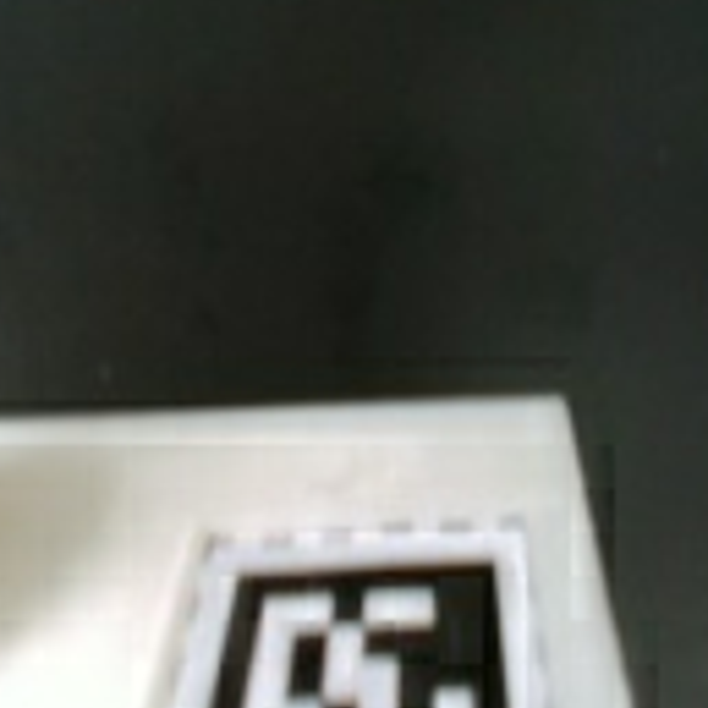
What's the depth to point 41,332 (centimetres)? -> 14.2 cm
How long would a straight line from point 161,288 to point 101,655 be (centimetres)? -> 5.4 cm
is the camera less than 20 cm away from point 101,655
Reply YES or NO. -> YES
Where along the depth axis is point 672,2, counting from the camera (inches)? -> 4.9 in
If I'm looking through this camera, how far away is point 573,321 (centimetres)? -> 13.4 cm
